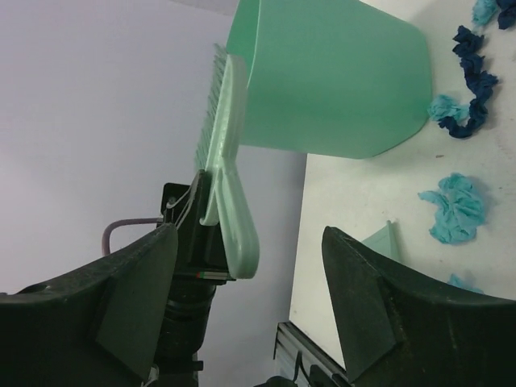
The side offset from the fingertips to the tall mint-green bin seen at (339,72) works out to 10.2 centimetres right.
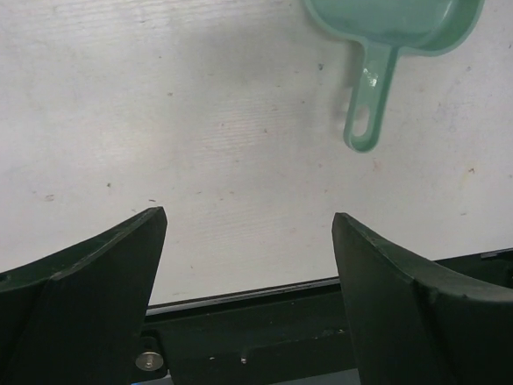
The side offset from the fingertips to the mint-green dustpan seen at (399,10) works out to 11.3 centimetres right.
